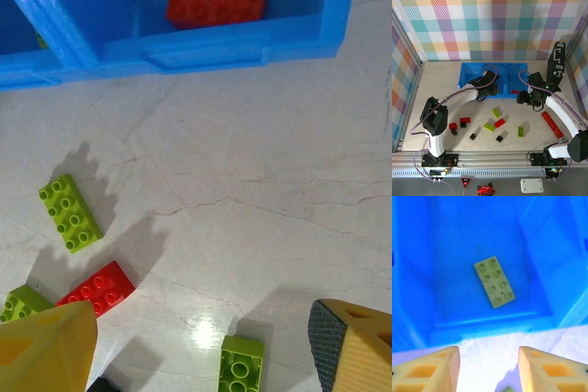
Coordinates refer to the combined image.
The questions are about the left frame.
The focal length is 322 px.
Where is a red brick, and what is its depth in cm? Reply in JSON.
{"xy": [99, 290], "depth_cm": 26.3}
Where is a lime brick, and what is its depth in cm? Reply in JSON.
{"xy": [69, 212], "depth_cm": 27.2}
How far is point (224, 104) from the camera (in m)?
0.24
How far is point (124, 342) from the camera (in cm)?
28.8
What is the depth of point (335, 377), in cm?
7.8
